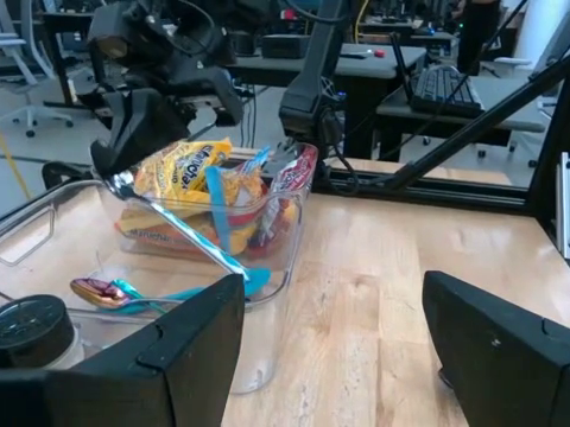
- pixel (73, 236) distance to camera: 52 centimetres
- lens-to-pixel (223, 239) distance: 46 centimetres
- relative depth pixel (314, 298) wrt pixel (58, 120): -366 centimetres
